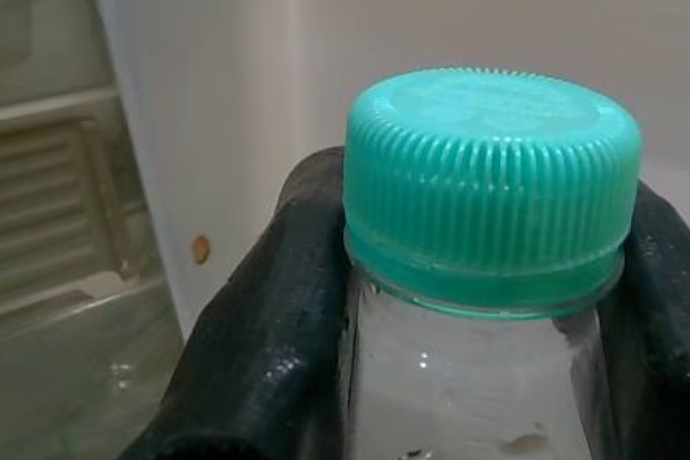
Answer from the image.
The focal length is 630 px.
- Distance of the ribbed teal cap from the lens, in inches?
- 2.3 inches
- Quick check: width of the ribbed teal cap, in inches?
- 1.2 inches
